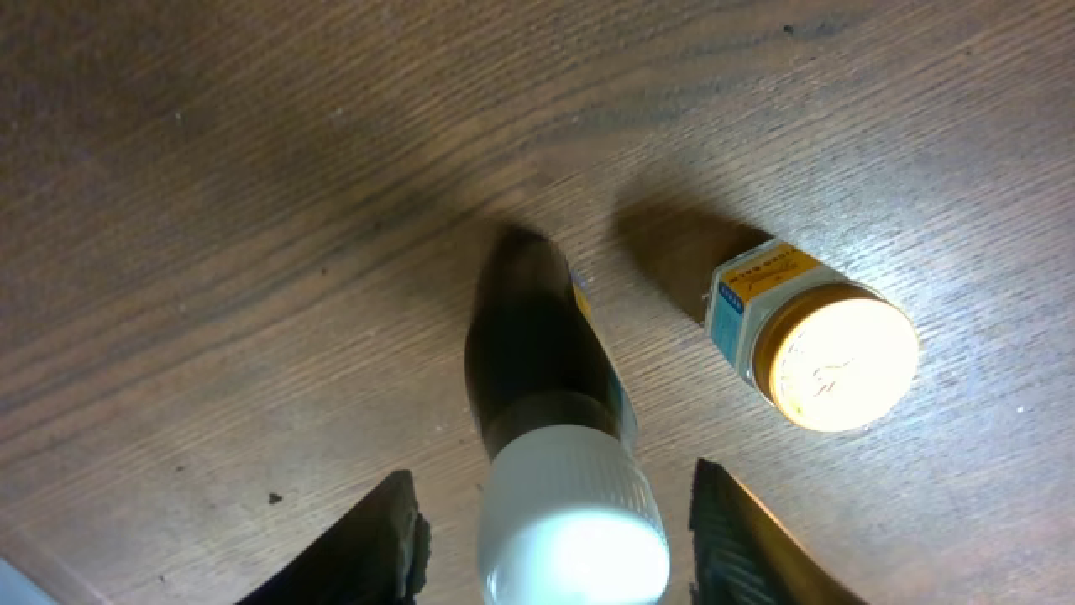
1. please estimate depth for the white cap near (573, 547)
about 77 mm
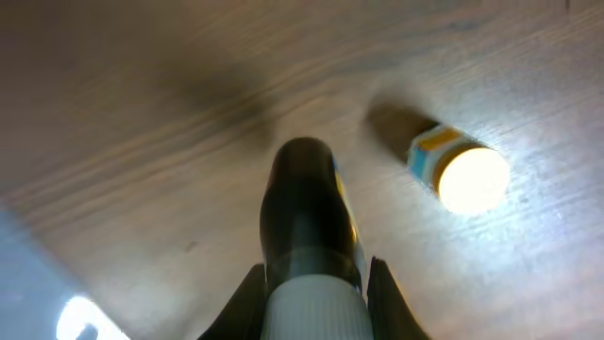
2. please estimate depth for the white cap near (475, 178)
about 166 mm
